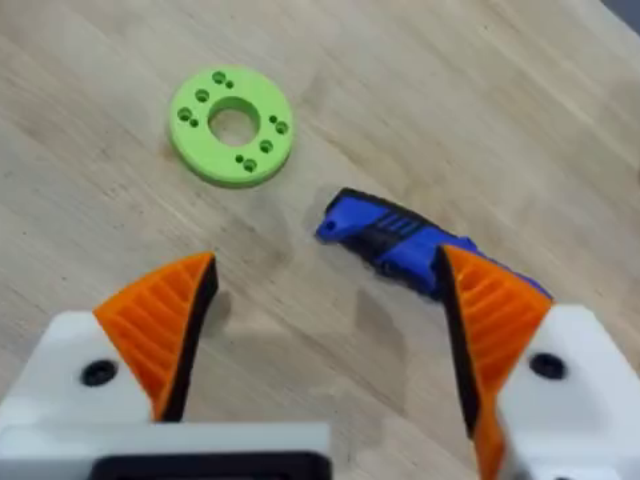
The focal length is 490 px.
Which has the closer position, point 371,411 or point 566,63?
point 371,411

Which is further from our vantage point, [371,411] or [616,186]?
[616,186]

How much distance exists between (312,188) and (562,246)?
22.8 centimetres

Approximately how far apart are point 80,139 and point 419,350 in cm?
29.3

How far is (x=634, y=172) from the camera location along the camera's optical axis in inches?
18.44

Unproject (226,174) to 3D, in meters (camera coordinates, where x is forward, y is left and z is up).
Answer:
(0.341, 0.066, 0.046)

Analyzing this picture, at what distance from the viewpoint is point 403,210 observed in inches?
13.73

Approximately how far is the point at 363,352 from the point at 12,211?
0.859 ft

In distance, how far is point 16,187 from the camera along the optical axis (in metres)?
0.322

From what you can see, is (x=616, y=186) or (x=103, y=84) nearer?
(x=103, y=84)

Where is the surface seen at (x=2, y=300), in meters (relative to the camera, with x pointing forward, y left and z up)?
(0.308, 0.203, -0.039)

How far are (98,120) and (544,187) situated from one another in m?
0.373

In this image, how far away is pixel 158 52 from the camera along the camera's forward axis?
36.4 cm

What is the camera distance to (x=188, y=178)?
1.161ft

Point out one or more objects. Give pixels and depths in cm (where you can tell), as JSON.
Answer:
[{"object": "blue screwdriver", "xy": [398, 246], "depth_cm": 34.1}, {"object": "green ring", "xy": [234, 126]}]

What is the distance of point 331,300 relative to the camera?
1.203 feet

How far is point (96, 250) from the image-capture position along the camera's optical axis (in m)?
0.328

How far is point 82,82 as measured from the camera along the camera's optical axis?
0.345 meters
